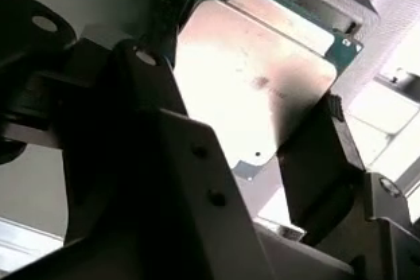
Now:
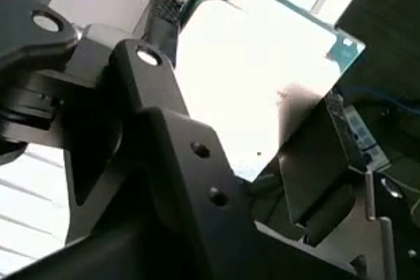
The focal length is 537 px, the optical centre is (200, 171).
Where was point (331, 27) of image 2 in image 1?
moved
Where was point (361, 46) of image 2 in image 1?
moved
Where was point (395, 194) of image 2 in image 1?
on the gripper
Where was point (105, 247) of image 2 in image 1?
on the gripper
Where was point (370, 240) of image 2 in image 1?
on the gripper
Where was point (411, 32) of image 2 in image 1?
out of view
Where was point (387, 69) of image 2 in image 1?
hidden
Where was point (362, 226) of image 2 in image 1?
on the gripper
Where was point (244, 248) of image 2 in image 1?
on the gripper
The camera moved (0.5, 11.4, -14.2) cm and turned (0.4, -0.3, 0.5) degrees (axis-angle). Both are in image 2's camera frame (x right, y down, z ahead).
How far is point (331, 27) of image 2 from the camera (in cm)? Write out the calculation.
Match in image 1: it moved, so can't triangulate
Estimated depth ≈ 13.9 cm
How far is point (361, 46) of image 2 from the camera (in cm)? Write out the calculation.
Match in image 1: it moved, so can't triangulate
Estimated depth ≈ 14.3 cm
